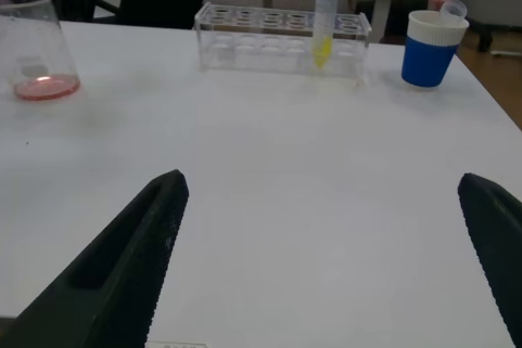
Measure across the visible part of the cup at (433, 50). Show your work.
True span ≈ 6.6 cm
Edge pixels: (406, 43), (453, 56)
Apparent span = √((453 - 406)² + (56 - 43)²) = 49 px
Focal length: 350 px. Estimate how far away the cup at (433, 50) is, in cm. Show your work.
Depth = focal length × true span / apparent span = 350 × 6.6 / 49 = 47.1 cm
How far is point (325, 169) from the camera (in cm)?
36.4
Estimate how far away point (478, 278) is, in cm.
27.6
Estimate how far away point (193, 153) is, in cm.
36.9
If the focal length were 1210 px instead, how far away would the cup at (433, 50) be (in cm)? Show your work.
Depth = focal length × true span / apparent span = 1210 × 6.6 / 49 = 163.0 cm
